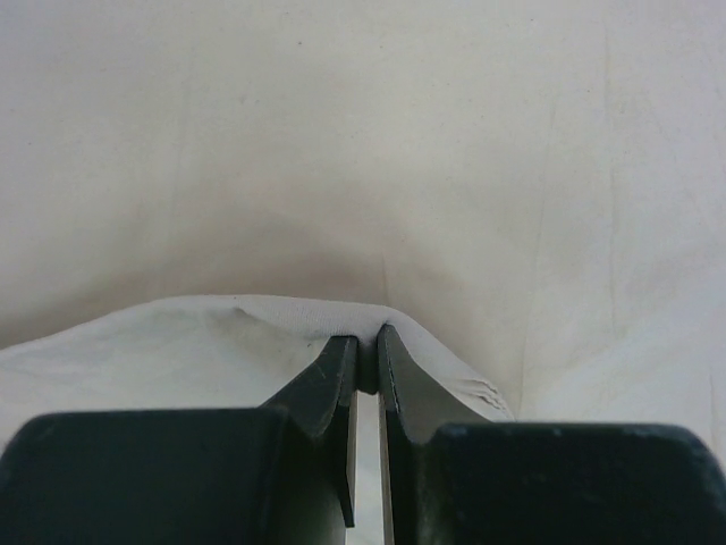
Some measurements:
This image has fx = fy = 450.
[request] Distance of the spot at (214, 512) from the lens?
[reply] roughly 1.2 in
[request] Check whether the distance from the camera to the spot at (687, 233) is below 5 in. True or false?
[reply] false
[request] Guess how far the spot at (346, 184) is from the lens.
[reply] roughly 9.1 in
[request] How much larger is the depth of the spot at (540, 204) than that of the spot at (296, 51)?
[reply] roughly 1.5 in
